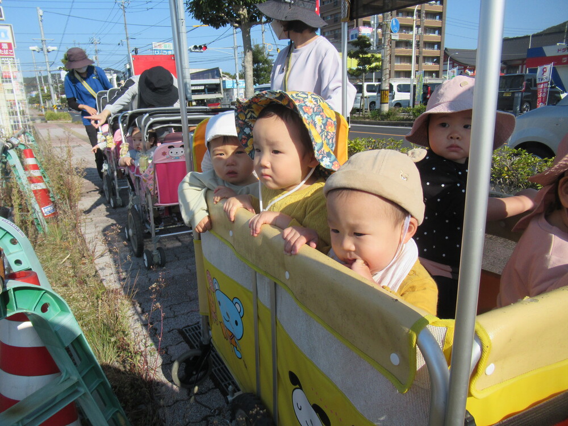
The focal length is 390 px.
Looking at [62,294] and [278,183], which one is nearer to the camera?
[278,183]

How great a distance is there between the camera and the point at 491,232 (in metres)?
2.07

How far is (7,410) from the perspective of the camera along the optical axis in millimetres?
1477

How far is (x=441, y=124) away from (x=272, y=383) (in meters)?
1.40

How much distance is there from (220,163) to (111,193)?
531 cm

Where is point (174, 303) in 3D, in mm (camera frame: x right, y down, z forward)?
(-1006, 829, 3611)

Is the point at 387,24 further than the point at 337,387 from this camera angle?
Yes

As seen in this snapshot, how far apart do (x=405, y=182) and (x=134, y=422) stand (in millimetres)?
1933

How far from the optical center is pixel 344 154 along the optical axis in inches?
80.9

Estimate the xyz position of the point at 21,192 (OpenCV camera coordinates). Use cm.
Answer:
(-334, -26, 503)

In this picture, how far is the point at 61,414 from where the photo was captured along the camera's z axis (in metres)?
1.70

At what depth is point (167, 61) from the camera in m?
19.2

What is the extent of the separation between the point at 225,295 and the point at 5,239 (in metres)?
0.99

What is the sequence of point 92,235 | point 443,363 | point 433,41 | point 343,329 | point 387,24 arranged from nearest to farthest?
point 443,363
point 343,329
point 92,235
point 387,24
point 433,41

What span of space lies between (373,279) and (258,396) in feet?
2.69

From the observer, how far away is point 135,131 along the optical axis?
532 centimetres

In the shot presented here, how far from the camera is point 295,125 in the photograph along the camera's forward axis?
177 cm

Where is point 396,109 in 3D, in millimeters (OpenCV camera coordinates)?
(6734, -6188, 23688)

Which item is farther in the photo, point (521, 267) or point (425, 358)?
point (521, 267)

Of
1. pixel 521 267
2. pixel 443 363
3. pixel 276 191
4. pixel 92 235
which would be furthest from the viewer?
pixel 92 235

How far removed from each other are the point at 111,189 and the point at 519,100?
56.2 feet

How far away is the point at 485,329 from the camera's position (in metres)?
0.78

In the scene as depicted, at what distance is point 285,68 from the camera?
10.7 feet
